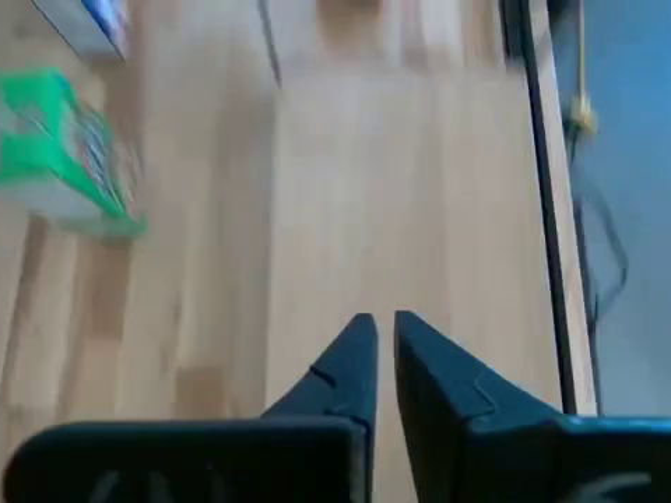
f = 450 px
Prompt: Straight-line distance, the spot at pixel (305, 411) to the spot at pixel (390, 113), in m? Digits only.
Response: 0.32

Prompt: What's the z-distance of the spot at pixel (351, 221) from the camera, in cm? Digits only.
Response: 33

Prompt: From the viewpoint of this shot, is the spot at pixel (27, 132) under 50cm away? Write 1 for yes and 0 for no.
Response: 1

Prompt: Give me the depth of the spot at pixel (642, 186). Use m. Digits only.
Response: 1.30

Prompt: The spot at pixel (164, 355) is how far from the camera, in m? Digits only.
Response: 0.35

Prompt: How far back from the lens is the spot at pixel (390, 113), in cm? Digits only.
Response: 35

